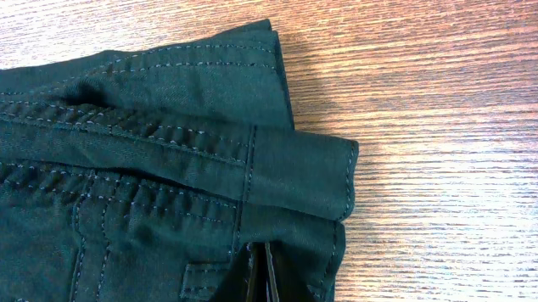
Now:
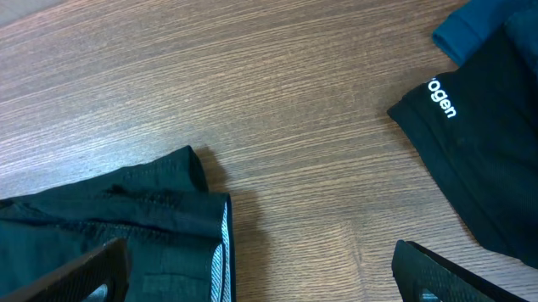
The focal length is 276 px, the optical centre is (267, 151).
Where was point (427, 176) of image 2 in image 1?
out of view
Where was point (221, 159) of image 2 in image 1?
[318, 65]
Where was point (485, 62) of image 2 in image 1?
out of view
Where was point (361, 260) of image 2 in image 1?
out of view
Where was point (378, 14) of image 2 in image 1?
out of view
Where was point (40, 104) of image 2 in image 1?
out of view
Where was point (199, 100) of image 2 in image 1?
out of view
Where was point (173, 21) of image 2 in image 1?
out of view
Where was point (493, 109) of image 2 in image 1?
out of view
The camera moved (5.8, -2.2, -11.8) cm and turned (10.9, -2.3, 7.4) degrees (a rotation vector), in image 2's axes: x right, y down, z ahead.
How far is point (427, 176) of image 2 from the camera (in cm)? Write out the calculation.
In image 1: out of view, so can't triangulate
Depth by eye: about 19.5 cm
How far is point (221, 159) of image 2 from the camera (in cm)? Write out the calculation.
In image 1: (318, 65)
Lens distortion: small
With the camera's turn undone = (318, 65) rotated by (-10.9, 2.3, -7.4) degrees = (319, 113)
Disparity in x = 319 - 221 = 98 px
Pixels from centre = 319 - 267 = 52 px
Depth = (focal length * move right - pixels from centre * move ahead) / disparity = (276 * 5.8 - 52 * (-11.8)) / 98 = (1600.8 - (-613.6)) / 98 = 2214.4 / 98 = 22.6 cm
